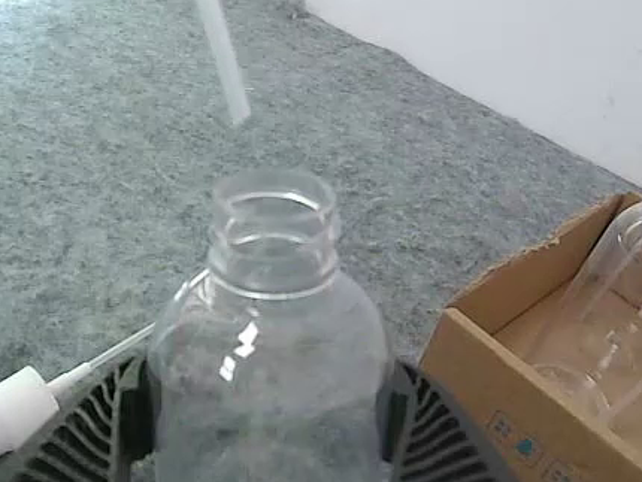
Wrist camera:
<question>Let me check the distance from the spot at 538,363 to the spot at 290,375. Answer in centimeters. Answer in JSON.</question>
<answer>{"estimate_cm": 21.8}</answer>
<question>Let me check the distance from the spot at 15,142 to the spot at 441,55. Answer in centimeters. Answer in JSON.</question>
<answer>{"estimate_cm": 32.0}</answer>
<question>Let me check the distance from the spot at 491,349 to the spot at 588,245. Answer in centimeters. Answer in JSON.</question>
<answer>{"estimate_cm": 15.0}</answer>
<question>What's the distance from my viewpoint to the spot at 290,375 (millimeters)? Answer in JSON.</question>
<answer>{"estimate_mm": 112}</answer>
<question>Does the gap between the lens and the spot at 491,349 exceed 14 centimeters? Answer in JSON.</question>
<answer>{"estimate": true}</answer>
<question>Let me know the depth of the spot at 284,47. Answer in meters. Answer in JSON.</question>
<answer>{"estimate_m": 0.512}</answer>
